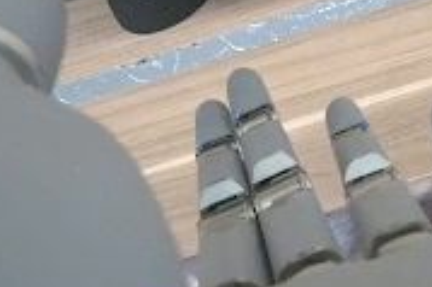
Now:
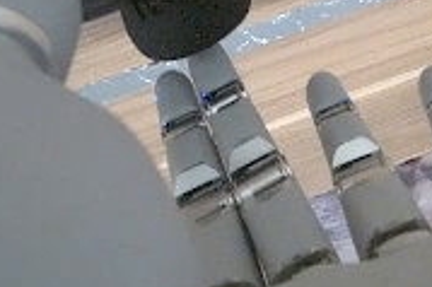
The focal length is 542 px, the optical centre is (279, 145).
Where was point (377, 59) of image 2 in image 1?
[348, 76]
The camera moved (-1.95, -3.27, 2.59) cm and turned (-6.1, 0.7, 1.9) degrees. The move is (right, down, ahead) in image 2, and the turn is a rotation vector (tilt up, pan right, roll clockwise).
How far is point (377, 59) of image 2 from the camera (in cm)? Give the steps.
In image 1: (348, 76)
Lens distortion: small, but non-square pixels can throw off triangulation
Depth by eye ≈ 31.9 cm
